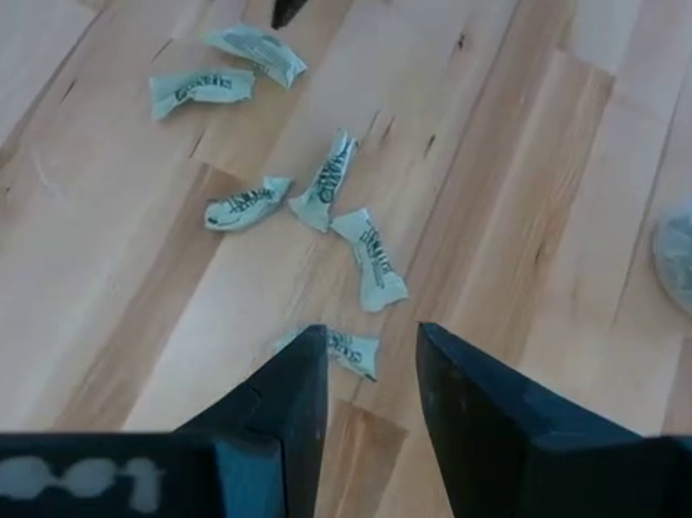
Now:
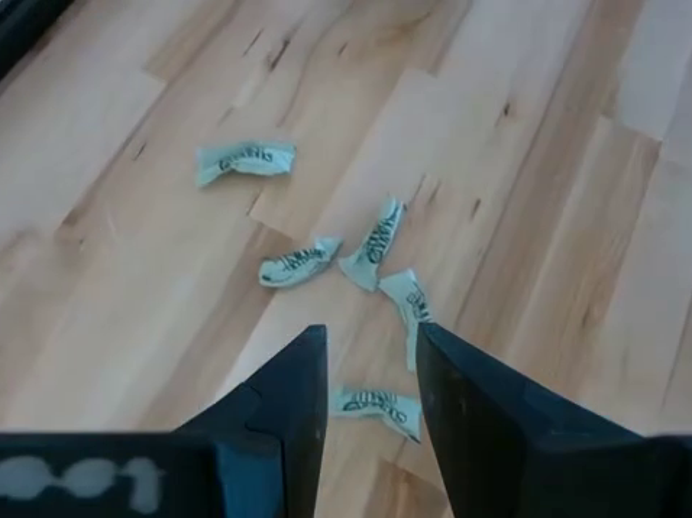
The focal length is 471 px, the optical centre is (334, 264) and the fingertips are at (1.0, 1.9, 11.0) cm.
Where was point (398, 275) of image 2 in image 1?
[352, 214]
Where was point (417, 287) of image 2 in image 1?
[371, 225]
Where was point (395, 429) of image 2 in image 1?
[351, 369]
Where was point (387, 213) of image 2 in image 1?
[338, 150]
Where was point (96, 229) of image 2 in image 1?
[24, 175]
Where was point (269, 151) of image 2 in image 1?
[227, 77]
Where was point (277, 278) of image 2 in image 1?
[224, 221]
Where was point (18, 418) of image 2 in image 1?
out of view
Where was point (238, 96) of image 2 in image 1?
[175, 25]
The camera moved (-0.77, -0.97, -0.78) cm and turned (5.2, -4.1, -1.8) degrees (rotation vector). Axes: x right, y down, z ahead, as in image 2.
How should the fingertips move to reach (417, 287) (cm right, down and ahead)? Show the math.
Match in image 1: (371, 225)
Lens distortion: small
With the camera's turn undone = (371, 225) rotated by (-5.2, 4.1, 1.8) degrees = (406, 269)
Parallax in y = 269 - 287 = -18 px
Pixels from centre = 269 - 264 = 5 px
Depth = (focal length * move down - pixels from centre * move ahead) / parallax = (471 * (-0.97) - 5 * (-0.78)) / (-18) = (-456.87 - (-3.9)) / (-18) = -452.97 / (-18) = 25.2 cm
Right of the camera = (x - centre x) * depth / focal length = (417 - 334) * 25.2 / 471 = 4.4 cm
Down from the camera = (y - centre y) * depth / focal length = (287 - 264) * 25.2 / 471 = 1.2 cm
Offset = (right, down, depth) - fingertips = (4.4, 1.2, 25.2) - (1.0, 1.9, 11.0) = (3.4, -0.7, 14.2) cm
Would the fingertips close on that exact spot? no
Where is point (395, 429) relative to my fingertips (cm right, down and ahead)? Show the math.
Match in image 1: (351, 369)
Lens distortion: small
With the camera's turn undone = (351, 369) rotated by (-5.2, 4.1, 1.8) degrees = (382, 417)
Parallax in x = 382 - 395 = -13 px
Pixels from centre = 382 - 334 = 48 px
Depth = (focal length * move right - pixels from centre * move ahead) / parallax = (471 * (-0.77) - 48 * (-0.78)) / (-13) = (-362.67 - (-37.44)) / (-13) = -325.23 / (-13) = 25.0 cm
Right of the camera = (x - centre x) * depth / focal length = (395 - 334) * 25.0 / 471 = 3.2 cm
Down from the camera = (y - centre y) * depth / focal length = (429 - 264) * 25.0 / 471 = 8.8 cm
Offset = (right, down, depth) - fingertips = (3.2, 8.8, 25.0) - (1.0, 1.9, 11.0) = (2.2, 6.9, 14.0) cm
Would the fingertips close on that exact spot? no
